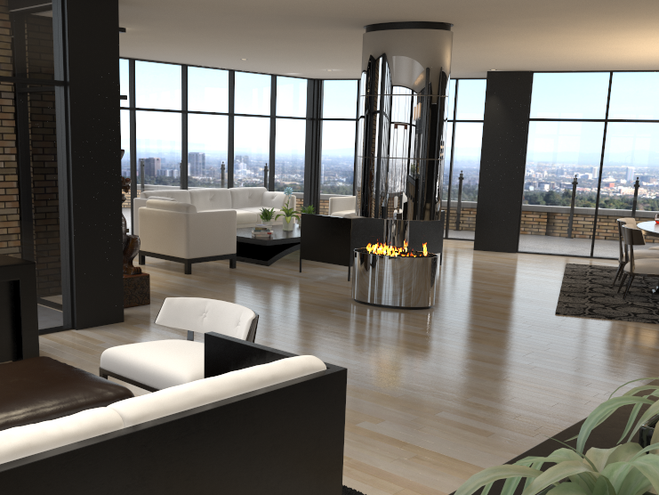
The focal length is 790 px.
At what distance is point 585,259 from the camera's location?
1205cm

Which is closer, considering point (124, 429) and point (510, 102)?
point (124, 429)

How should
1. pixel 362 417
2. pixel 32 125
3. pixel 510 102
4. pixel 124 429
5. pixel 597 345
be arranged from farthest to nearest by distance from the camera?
pixel 510 102 > pixel 597 345 > pixel 32 125 > pixel 362 417 > pixel 124 429

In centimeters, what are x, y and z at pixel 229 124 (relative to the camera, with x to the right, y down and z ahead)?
(-166, -202, 1306)

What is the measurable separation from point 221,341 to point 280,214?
8.12 metres

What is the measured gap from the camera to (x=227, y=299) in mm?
8077

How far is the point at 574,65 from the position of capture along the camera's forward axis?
36.9 ft

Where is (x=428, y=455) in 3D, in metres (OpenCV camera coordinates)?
(0.53, 1.11, 4.16)

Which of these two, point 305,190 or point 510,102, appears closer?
point 510,102

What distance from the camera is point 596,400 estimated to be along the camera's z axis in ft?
17.2

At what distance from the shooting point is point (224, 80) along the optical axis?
12.9 metres

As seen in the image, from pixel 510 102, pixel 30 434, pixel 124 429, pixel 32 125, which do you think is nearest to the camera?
pixel 30 434

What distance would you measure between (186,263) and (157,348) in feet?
17.1

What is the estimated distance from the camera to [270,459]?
2.80m

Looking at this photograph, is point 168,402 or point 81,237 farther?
point 81,237

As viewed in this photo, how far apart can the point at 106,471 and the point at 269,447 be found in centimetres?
70

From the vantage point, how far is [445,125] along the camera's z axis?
7774mm

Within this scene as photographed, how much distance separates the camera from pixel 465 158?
13.9 metres

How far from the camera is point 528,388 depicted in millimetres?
5431

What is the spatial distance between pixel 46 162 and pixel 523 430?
4202 millimetres

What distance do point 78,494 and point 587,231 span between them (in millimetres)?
11102

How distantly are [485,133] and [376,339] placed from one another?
21.8 ft

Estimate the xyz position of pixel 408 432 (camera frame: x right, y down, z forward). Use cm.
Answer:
(46, 106, 449)
